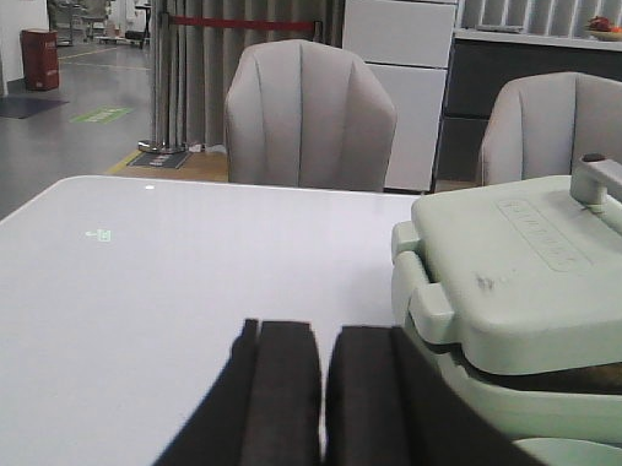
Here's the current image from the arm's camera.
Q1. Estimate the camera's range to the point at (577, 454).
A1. Approximately 365 mm.

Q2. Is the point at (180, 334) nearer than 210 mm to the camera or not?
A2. No.

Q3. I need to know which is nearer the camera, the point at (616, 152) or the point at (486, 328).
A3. The point at (486, 328).

